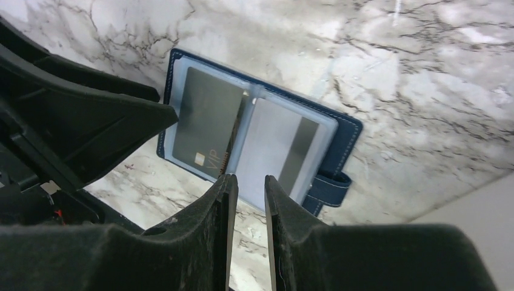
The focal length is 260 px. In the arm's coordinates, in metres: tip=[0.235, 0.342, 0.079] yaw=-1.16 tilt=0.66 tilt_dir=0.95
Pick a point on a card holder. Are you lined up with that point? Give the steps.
Card holder: at (331, 181)
Where the gripper would land if lowered straight down: (279, 150)
Gap right in the image ≈ 0.039 m
Gap up in the image ≈ -0.020 m
Image right, in the arm's axes = (cos(yaw), sin(yaw)) = (cos(-1.16), sin(-1.16)) = (0.399, -0.917)
Image up, in the arm's axes = (-sin(yaw), cos(yaw)) = (0.917, 0.399)
Move = gap right × image right + gap up × image up = 0.039 × (0.399, -0.917) + (-0.020) × (0.917, 0.399) = (-0.003, -0.044) m
Goal = tip + move = (0.235, 0.342) + (-0.003, -0.044) = (0.232, 0.298) m
Length of the move = √((-0.003)² + (-0.044)²) = 0.044 m
Lined up (within 0.02 m)? 0.044 ≥ 0.02, so no
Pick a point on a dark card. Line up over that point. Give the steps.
Dark card: at (213, 98)
Where the gripper would land if lowered straight down: (279, 150)
Gap right in the image ≈ -0.055 m
Gap up in the image ≈ 0.036 m
Image right, in the arm's axes = (cos(yaw), sin(yaw)) = (cos(-1.16), sin(-1.16)) = (0.399, -0.917)
Image up, in the arm's axes = (-sin(yaw), cos(yaw)) = (0.917, 0.399)
Move = gap right × image right + gap up × image up = -0.055 × (0.399, -0.917) + 0.036 × (0.917, 0.399) = (0.011, 0.065) m
Goal = tip + move = (0.235, 0.342) + (0.011, 0.065) = (0.246, 0.407) m
Length of the move = √(0.011² + 0.065²) = 0.066 m
Lined up before moving (within 0.02 m)? 0.066 ≥ 0.02, so no
